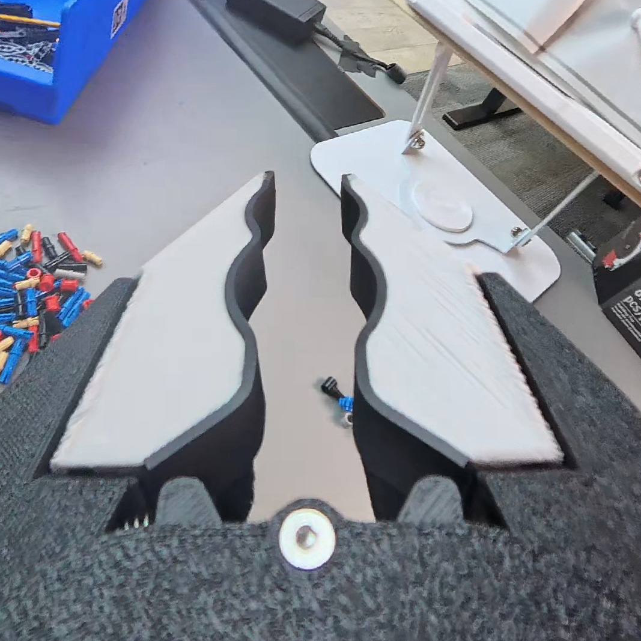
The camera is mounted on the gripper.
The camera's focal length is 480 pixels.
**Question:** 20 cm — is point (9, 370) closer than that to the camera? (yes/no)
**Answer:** No

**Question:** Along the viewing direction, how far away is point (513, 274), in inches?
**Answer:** Roughly 17 in

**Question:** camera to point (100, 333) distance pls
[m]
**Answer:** Roughly 0.08 m

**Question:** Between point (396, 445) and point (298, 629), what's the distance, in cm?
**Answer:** Roughly 3 cm

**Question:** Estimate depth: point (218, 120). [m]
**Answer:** Roughly 0.40 m

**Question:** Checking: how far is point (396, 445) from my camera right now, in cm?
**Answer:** Roughly 8 cm

